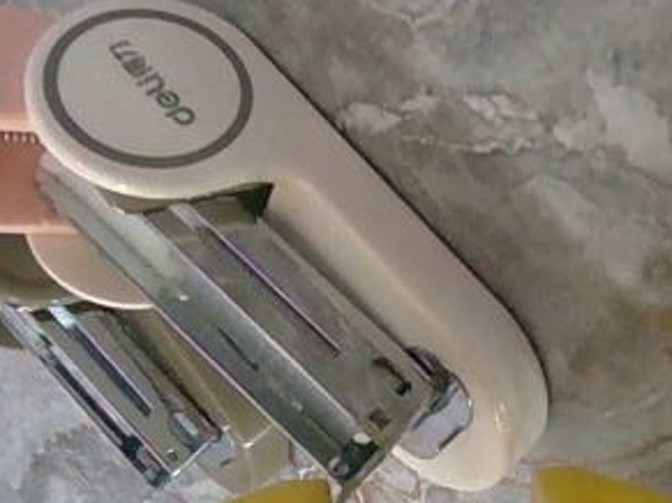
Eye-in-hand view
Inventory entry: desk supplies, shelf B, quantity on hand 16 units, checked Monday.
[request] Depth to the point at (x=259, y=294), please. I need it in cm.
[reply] Maybe 9.7 cm.
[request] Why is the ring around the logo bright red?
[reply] The ring around the logo isn't red; it is dark grey.
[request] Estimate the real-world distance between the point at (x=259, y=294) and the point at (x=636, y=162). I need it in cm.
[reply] Around 4.2 cm.
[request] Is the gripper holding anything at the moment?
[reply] It doesn't appear to be holding anything
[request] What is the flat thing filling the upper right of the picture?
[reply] A marbled stone-look surface
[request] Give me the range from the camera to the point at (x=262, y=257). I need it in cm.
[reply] That's 9.8 cm.
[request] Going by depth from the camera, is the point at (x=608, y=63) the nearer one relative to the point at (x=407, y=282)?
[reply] yes
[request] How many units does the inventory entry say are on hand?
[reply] The entry lists 16 units on hand.
